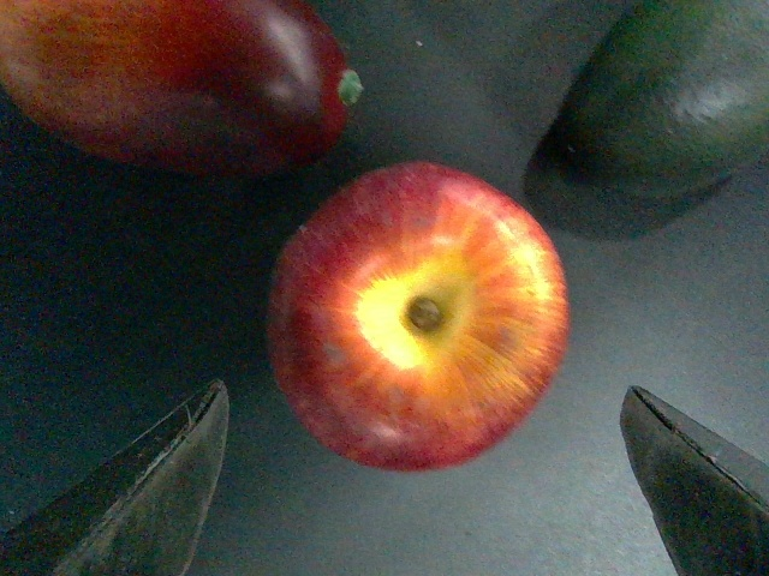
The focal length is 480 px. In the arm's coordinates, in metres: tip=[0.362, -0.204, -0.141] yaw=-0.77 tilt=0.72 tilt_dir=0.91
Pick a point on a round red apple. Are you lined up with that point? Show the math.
Round red apple: pixel (419, 316)
Spot straight below the gripper: (422, 400)
Gap right in the picture: about 0.000 m
Gap up in the picture: about 0.018 m
Picture right, in the arm's axes = (cos(yaw), sin(yaw)) = (cos(-0.77), sin(-0.77)) = (0.718, -0.696)
Picture up, in the arm's axes = (-sin(yaw), cos(yaw)) = (0.696, 0.718)
Move = gap right * picture right + gap up * picture up = 0.000 * (0.718, -0.696) + 0.018 * (0.696, 0.718) = (0.013, 0.013) m
New position = tip + move = (0.362, -0.204) + (0.013, 0.013) = (0.375, -0.191) m
Distance to move = sqrt(0.013^2 + 0.013^2) = 0.018 m
Lined up (within 0.02 m)? 0.018 < 0.02, so yes
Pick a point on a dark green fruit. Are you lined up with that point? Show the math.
Dark green fruit: pixel (673, 95)
Spot straight below the gripper: (422, 400)
Gap right in the picture: about 0.063 m
Gap up in the picture: about 0.075 m
Picture right, in the arm's axes = (cos(yaw), sin(yaw)) = (cos(-0.77), sin(-0.77)) = (0.718, -0.696)
Picture up, in the arm's axes = (-sin(yaw), cos(yaw)) = (0.696, 0.718)
Move = gap right * picture right + gap up * picture up = 0.063 * (0.718, -0.696) + 0.075 * (0.696, 0.718) = (0.097, 0.010) m
New position = tip + move = (0.362, -0.204) + (0.097, 0.010) = (0.459, -0.194) m
Distance to move = sqrt(0.097^2 + 0.010^2) = 0.098 m
Lined up (within 0.02 m)? 0.098 >= 0.02, so no
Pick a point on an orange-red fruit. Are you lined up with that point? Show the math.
Orange-red fruit: pixel (179, 71)
Spot straight below the gripper: (422, 400)
Gap right in the picture: about -0.058 m
Gap up in the picture: about 0.077 m
Picture right, in the arm's axes = (cos(yaw), sin(yaw)) = (cos(-0.77), sin(-0.77)) = (0.718, -0.696)
Picture up, in the arm's axes = (-sin(yaw), cos(yaw)) = (0.696, 0.718)
Move = gap right * picture right + gap up * picture up = -0.058 * (0.718, -0.696) + 0.077 * (0.696, 0.718) = (0.012, 0.096) m
New position = tip + move = (0.362, -0.204) + (0.012, 0.096) = (0.374, -0.108) m
Distance to move = sqrt(0.012^2 + 0.096^2) = 0.097 m
Lined up (within 0.02 m)? 0.097 >= 0.02, so no
